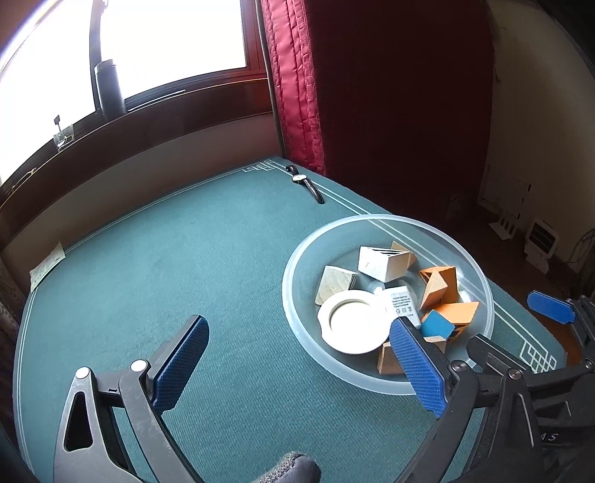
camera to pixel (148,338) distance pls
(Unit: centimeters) 20.6 centimeters
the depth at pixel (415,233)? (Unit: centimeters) 28.2 centimeters
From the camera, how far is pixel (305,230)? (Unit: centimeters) 33.5 centimeters
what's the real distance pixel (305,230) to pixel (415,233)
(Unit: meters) 0.158 meters
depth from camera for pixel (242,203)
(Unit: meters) 0.411 meters
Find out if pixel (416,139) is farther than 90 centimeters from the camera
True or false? False
